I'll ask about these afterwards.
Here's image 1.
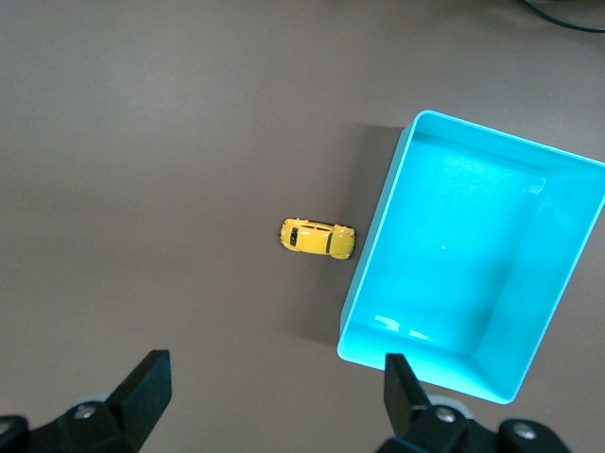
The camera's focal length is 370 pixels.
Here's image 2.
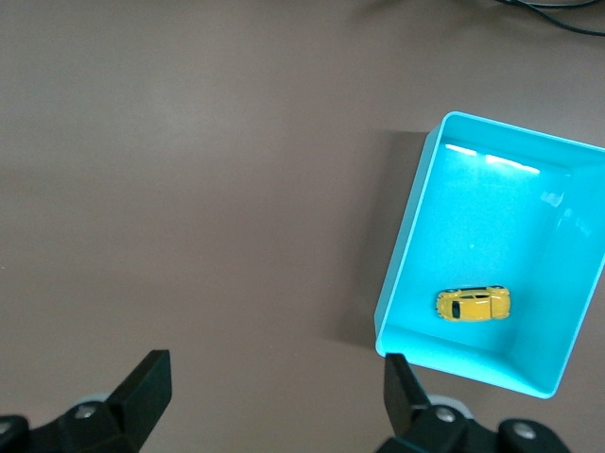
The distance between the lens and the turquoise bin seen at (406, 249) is 460 millimeters.
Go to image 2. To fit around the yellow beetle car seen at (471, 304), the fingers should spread 47 millimeters.
